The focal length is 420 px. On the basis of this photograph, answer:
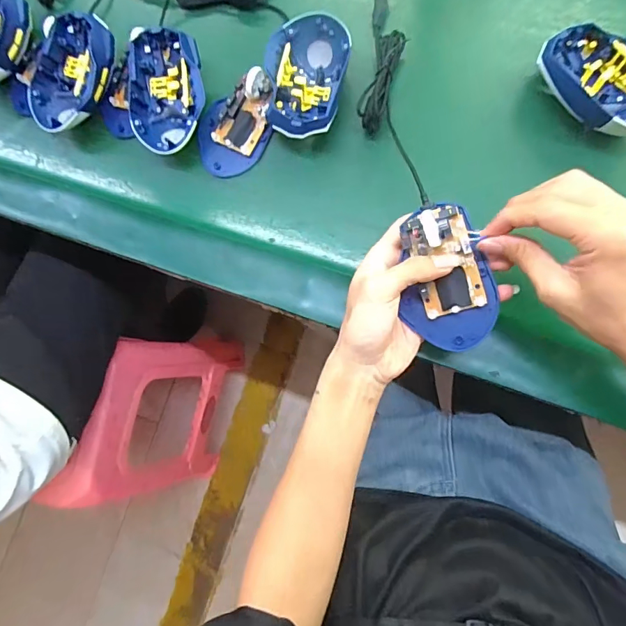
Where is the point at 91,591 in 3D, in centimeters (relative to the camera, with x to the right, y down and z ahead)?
(-58.8, 74.0, 112.0)

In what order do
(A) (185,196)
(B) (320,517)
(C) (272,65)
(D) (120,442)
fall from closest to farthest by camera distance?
(B) (320,517)
(C) (272,65)
(A) (185,196)
(D) (120,442)

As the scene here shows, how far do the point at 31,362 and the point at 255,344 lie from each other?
0.63 meters

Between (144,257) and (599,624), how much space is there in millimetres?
508

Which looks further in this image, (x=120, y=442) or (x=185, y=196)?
(x=120, y=442)

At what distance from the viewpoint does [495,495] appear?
434 mm

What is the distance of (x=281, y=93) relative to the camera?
38.6 cm

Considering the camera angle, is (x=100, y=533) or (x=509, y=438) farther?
(x=100, y=533)

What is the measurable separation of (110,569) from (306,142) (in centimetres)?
122.0

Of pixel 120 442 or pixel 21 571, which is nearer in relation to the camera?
pixel 120 442

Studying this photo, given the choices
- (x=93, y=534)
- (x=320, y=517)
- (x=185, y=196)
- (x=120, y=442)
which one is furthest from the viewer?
(x=93, y=534)

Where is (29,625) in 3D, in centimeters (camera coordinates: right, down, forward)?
(-76.3, 84.2, 113.5)

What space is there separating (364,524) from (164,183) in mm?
393

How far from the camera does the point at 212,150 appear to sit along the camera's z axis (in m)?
0.42

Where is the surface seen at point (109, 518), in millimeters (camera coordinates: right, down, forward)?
(-529, 536, 1098)

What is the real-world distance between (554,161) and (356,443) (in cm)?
31.2

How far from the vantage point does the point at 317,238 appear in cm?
40.6

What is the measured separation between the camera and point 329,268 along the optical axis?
1.306ft

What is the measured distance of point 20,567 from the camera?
1.12 m

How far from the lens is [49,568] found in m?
1.11

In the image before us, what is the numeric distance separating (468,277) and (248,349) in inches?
34.61

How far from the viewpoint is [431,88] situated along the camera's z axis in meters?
0.42

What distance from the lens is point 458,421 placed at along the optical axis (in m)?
0.46
